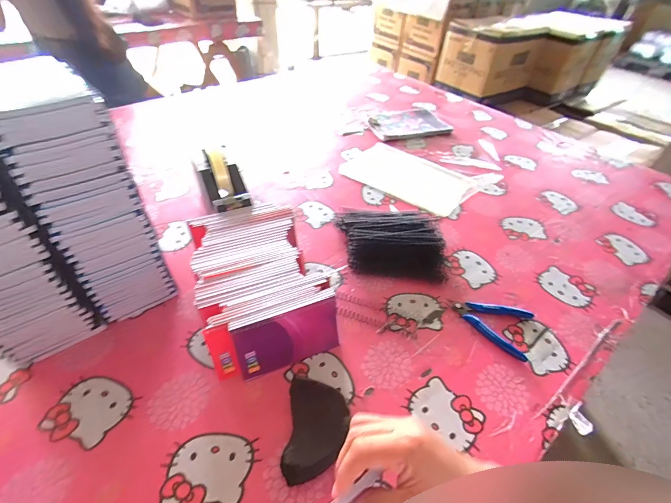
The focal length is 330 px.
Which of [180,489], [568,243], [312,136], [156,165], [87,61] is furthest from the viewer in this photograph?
[87,61]

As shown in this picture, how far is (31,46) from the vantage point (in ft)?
4.24

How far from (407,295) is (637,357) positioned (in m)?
1.48

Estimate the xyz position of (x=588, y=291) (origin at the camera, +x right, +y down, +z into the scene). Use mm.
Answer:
(408, 65, 537)

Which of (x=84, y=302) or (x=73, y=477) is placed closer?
(x=73, y=477)

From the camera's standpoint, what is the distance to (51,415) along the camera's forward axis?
1.215 feet

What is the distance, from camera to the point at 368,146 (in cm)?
83.9

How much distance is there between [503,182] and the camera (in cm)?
75.1

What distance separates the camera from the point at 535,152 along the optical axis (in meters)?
0.88

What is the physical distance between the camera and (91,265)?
0.40m

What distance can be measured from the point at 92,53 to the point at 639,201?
1.80 meters

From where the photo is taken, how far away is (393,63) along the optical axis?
224.1 centimetres

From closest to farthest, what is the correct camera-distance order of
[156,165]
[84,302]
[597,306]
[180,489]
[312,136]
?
[180,489] < [84,302] < [597,306] < [156,165] < [312,136]

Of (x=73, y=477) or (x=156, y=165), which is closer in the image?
(x=73, y=477)

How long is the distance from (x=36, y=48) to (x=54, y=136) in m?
1.50

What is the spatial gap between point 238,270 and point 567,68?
2.20m

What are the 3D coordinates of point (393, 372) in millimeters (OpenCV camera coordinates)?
(75, 156, 428)

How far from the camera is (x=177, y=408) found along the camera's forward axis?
38.3 centimetres

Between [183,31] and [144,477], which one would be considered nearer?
[144,477]

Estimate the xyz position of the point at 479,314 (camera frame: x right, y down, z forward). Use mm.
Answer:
(214, 94, 494)

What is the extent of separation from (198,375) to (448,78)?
2.04m

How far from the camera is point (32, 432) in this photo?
0.36m

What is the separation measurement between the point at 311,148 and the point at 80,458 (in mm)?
712
